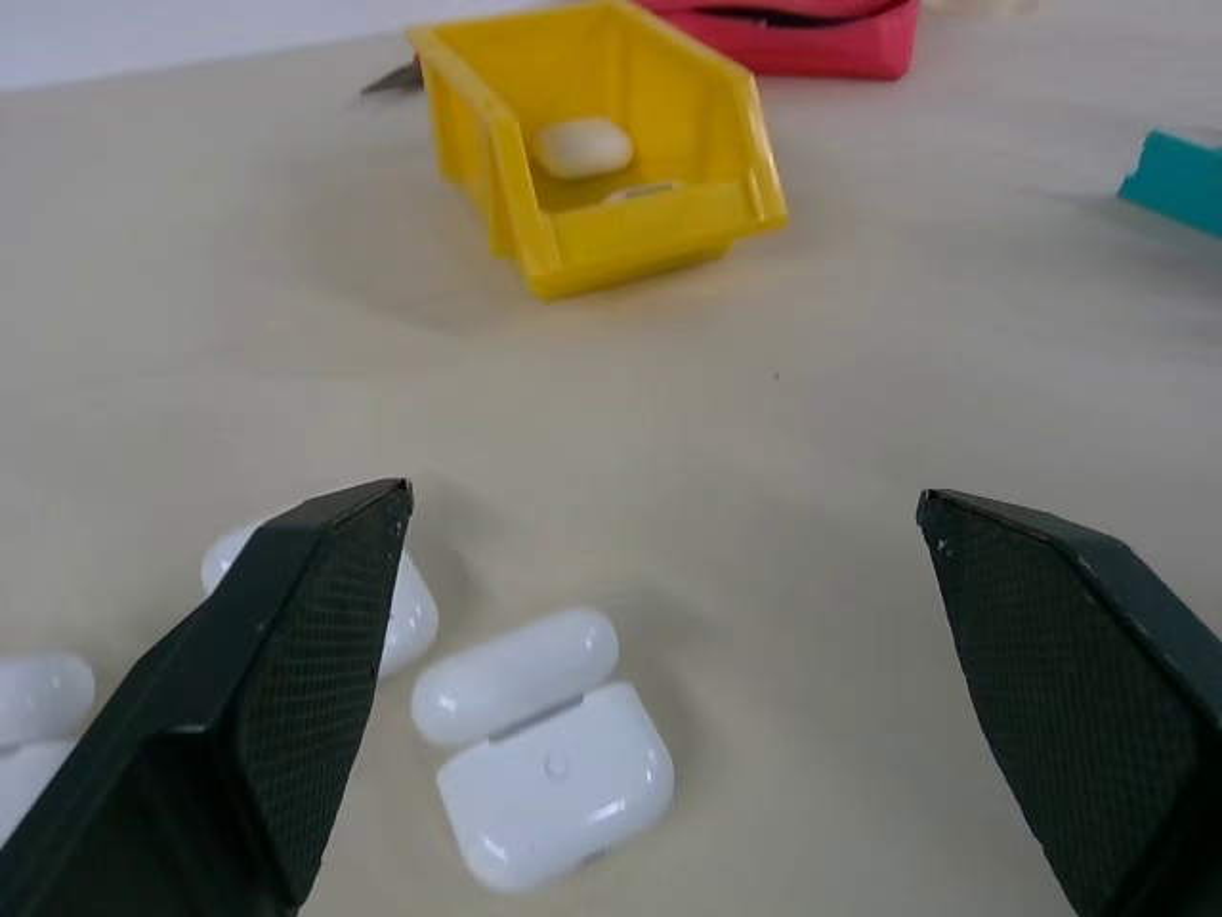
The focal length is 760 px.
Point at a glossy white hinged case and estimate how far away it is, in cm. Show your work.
Pixel: (569, 774)
Edges: (495, 640), (589, 859)
Apparent span = sqrt((589 - 495)^2 + (859 - 640)^2) = 238 px
Actual span: about 5.5 cm
Depth = focal length * actual span / apparent span = 760 * 5.5 / 238 = 17.6 cm
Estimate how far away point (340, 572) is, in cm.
7.7
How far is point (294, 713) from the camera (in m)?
0.066
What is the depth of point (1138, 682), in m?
0.063
